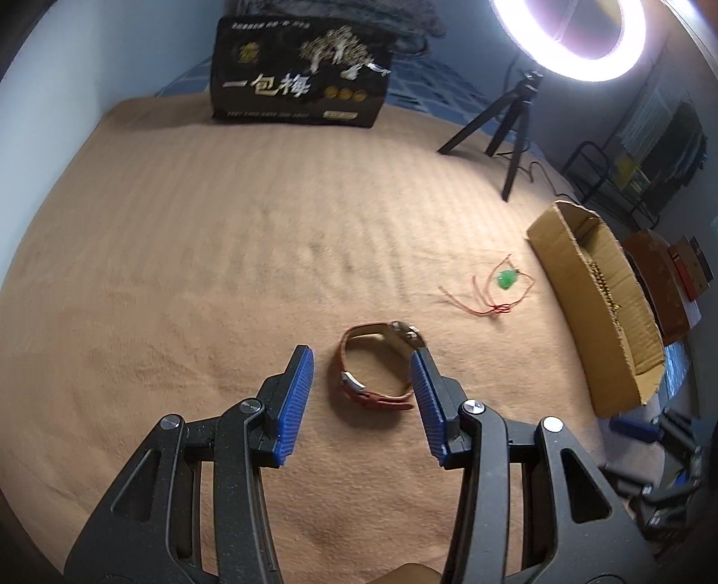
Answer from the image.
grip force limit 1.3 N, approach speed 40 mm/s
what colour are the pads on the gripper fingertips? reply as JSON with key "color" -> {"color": "blue"}
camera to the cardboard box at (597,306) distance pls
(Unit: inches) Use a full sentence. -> The distance from the camera to the cardboard box at (597,306) is 7.9in.
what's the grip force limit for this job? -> 1.3 N
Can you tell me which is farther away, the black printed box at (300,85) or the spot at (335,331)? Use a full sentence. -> Comparing the black printed box at (300,85) with the spot at (335,331), the object at greater depth is the black printed box at (300,85).
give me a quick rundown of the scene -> A two-finger gripper is over a brown-covered surface, with a reddish-brown strapped watch between its fingertips. A red cord with a green piece and an open cardboard box are to the right. At the back there's a black printed box and a lit ring light on a small tripod.
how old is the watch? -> can't tell from the photo
